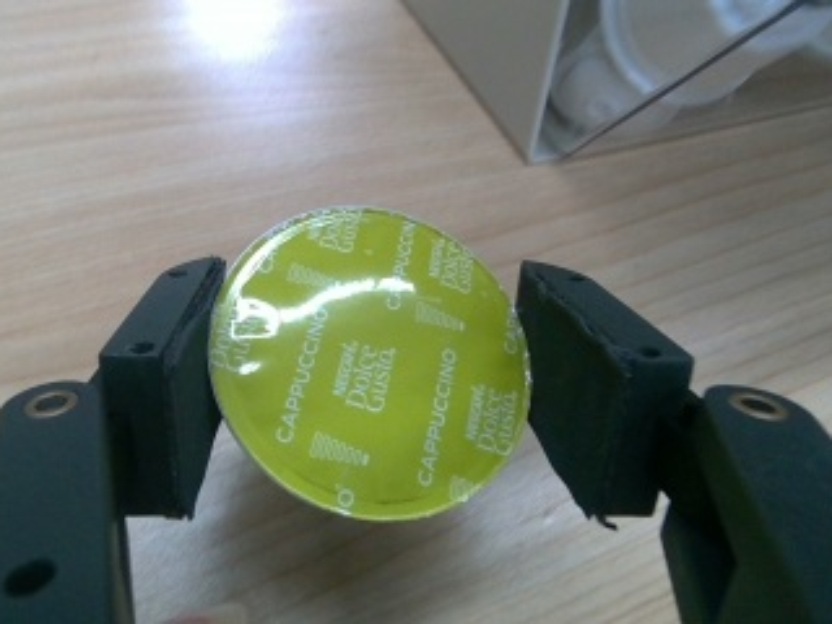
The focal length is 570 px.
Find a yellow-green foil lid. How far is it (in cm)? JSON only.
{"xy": [370, 370], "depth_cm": 8.1}
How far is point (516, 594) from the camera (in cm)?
11.8
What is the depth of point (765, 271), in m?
0.171
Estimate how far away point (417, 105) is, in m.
0.209
